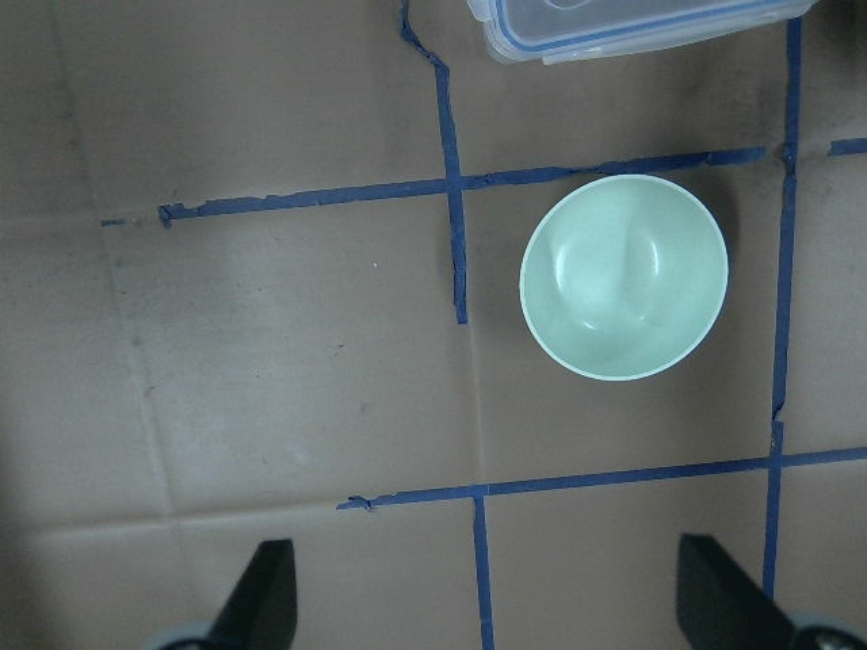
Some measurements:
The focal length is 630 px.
Query: How far away is the green bowl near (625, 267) from the hand's fingertips?
[A] 32.9 cm
[B] 65.3 cm
Result: [A]
